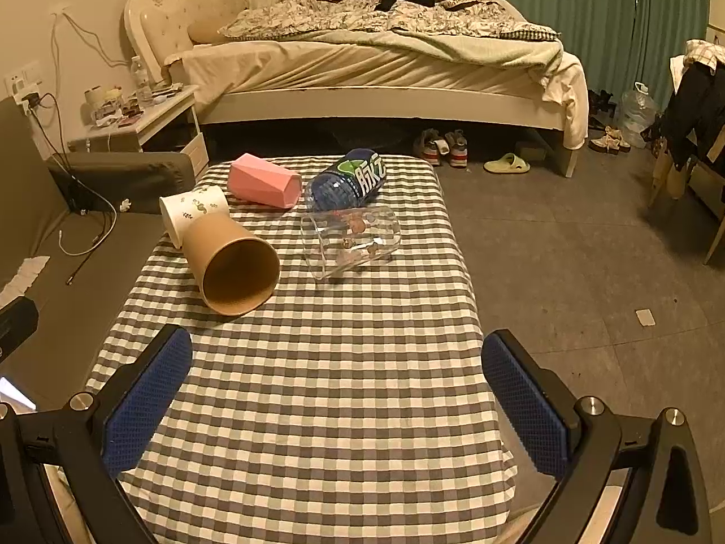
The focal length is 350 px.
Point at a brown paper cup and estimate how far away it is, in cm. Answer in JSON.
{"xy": [233, 266], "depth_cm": 39.8}
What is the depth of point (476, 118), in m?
1.403
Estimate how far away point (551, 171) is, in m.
1.562
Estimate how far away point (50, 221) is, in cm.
83.0
